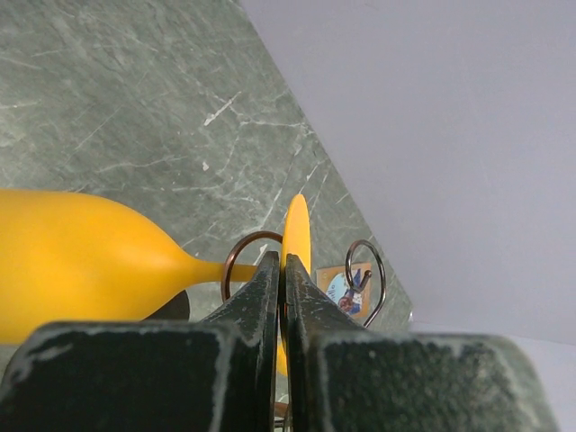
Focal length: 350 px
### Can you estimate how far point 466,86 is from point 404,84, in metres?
About 0.095 m.

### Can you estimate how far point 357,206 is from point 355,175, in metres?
About 0.099 m.

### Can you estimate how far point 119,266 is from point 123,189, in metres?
About 0.323 m.

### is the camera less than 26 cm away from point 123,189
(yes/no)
No.

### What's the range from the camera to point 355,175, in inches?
About 31.3 in.

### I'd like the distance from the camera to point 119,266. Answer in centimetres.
About 16.1 cm.

